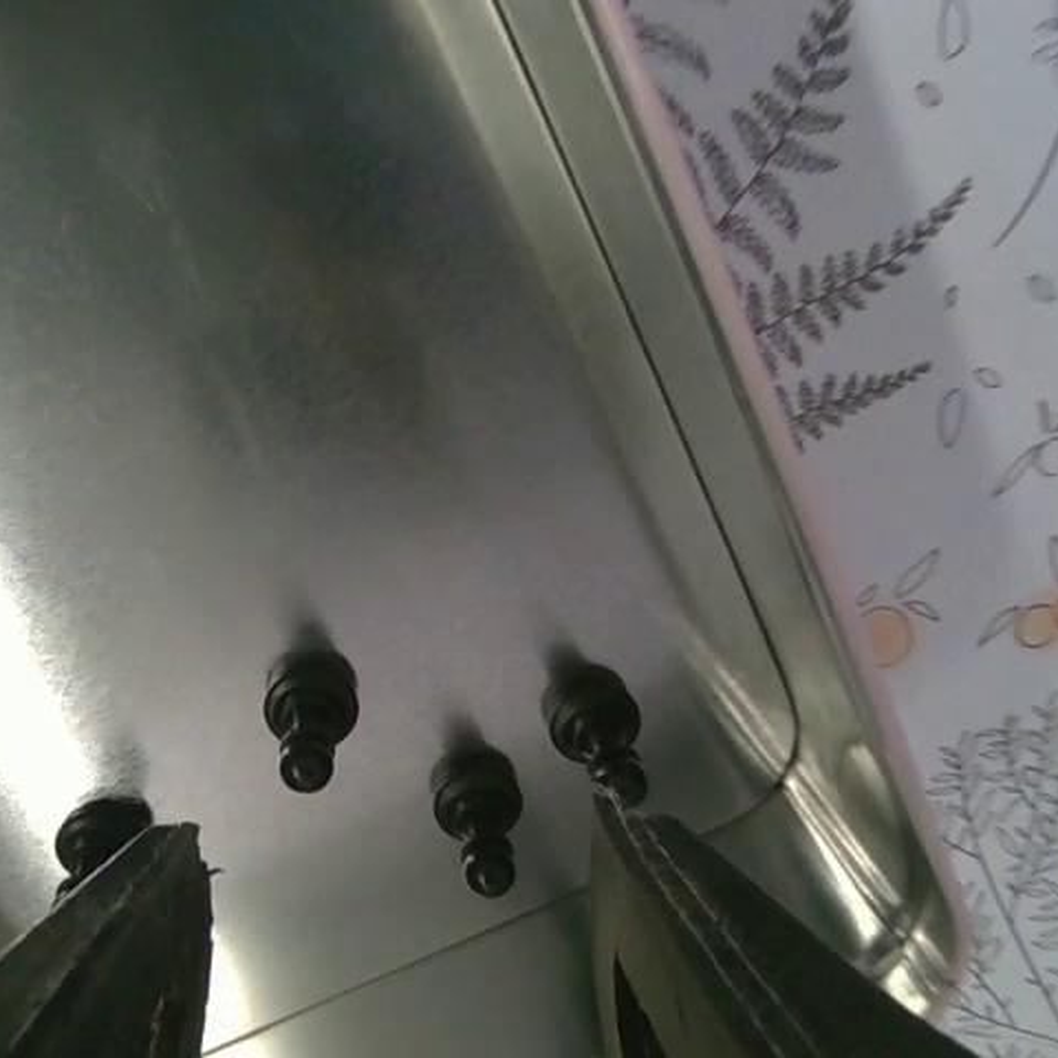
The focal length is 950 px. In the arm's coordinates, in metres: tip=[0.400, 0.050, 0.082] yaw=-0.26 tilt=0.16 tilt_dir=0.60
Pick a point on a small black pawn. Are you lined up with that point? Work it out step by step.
Small black pawn: at (470, 781)
Going straight down, the gripper lands at: (382, 611)
Offset right in the picture ≈ 0.014 m
Offset up in the picture ≈ -0.030 m
Picture right, in the arm's axes = (cos(yaw), sin(yaw)) = (cos(-0.26), sin(-0.26)) = (0.966, -0.257)
Picture up, in the arm's axes = (-sin(yaw), cos(yaw)) = (0.257, 0.966)
Move = offset right × picture right + offset up × picture up = 0.014 × (0.966, -0.257) + (-0.030) × (0.257, 0.966) = (0.006, -0.033) m
New position = tip + move = (0.400, 0.050) + (0.006, -0.033) = (0.406, 0.017) m
Distance to move = √(0.006² + (-0.033)²) = 0.034 m
Lined up (within 0.02 m)? 0.034 ≥ 0.02, so no
